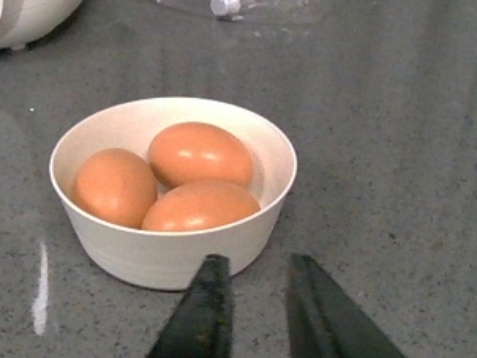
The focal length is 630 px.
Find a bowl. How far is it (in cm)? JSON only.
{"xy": [144, 257], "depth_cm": 26.8}
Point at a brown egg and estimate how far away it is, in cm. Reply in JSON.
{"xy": [199, 205], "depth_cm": 27.5}
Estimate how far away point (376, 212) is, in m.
0.34
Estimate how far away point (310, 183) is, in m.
0.36
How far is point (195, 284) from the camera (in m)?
0.09
